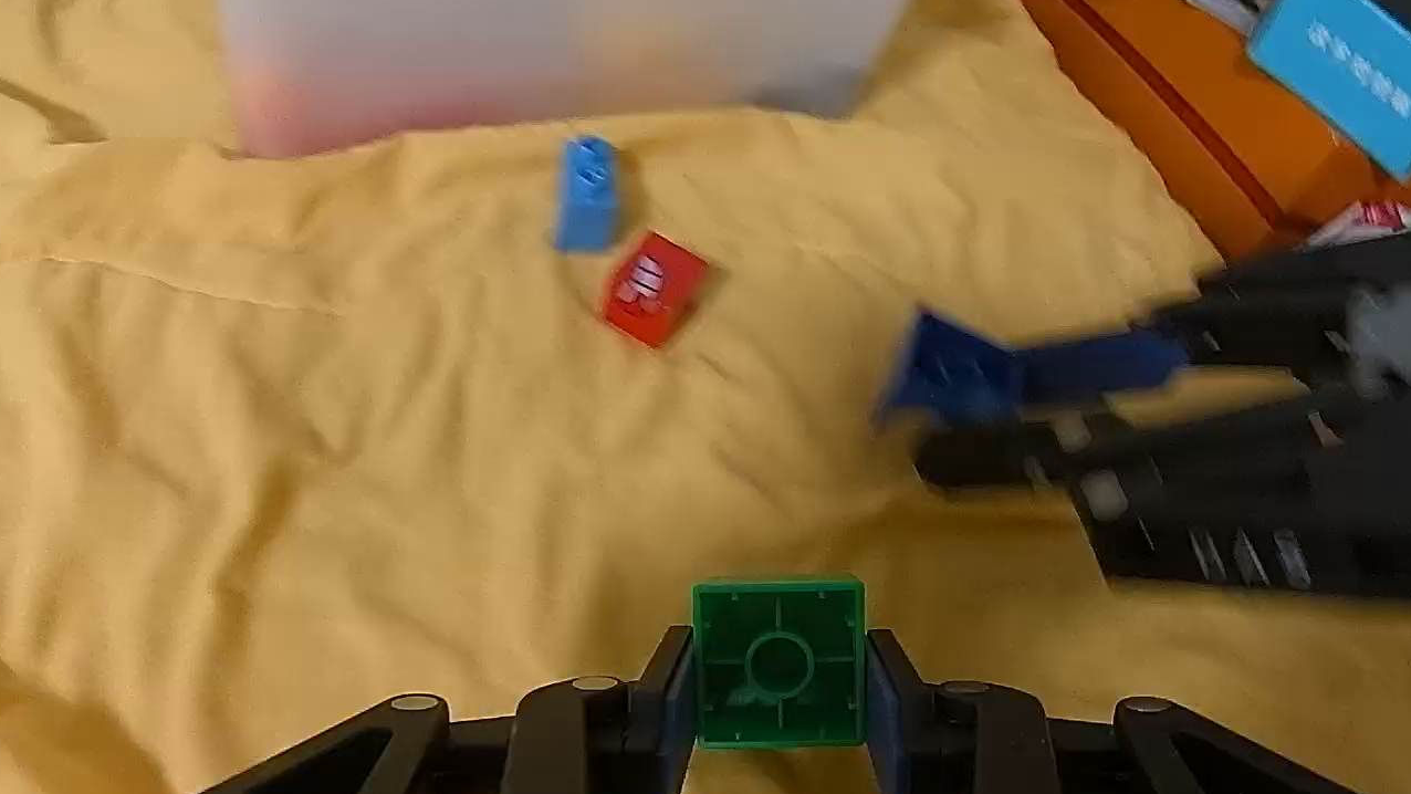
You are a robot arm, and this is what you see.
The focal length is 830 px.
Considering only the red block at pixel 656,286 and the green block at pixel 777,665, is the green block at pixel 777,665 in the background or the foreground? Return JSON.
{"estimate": "the foreground"}

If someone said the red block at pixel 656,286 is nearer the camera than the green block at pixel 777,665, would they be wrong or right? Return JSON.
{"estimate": "wrong"}

